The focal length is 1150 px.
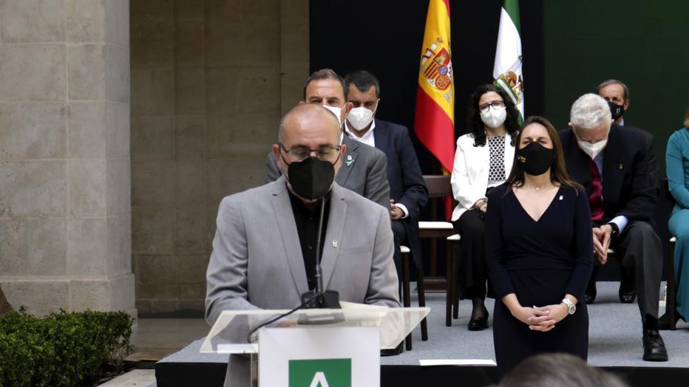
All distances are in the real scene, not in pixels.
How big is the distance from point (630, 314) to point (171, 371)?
2.97m

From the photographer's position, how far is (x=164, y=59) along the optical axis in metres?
11.4

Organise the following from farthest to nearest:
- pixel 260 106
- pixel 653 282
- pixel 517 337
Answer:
pixel 260 106, pixel 653 282, pixel 517 337

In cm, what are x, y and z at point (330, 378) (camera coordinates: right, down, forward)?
(-3, 44, 270)

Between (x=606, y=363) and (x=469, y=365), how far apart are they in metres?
0.68

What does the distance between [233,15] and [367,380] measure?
29.4 feet

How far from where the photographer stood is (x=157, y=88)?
11.4m

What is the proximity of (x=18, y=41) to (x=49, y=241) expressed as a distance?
145 centimetres

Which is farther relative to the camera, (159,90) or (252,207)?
(159,90)

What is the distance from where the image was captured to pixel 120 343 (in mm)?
8209

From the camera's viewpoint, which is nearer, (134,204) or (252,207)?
(252,207)

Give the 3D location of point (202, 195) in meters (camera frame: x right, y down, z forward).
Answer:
(-1.41, 0.02, 11.39)

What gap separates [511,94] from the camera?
8.20 metres

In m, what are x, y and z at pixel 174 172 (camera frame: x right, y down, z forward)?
(-1.69, -0.21, 11.44)

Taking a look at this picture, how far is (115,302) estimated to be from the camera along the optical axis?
8247mm

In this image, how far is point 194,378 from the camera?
529cm

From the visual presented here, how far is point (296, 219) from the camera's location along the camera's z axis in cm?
313

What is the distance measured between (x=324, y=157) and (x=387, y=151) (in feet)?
11.5

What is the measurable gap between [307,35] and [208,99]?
119 cm

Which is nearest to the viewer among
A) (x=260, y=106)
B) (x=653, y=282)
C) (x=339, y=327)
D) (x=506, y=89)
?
(x=339, y=327)

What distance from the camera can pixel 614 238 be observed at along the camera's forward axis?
590 centimetres

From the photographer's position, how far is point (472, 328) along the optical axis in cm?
652

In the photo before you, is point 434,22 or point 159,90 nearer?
point 434,22
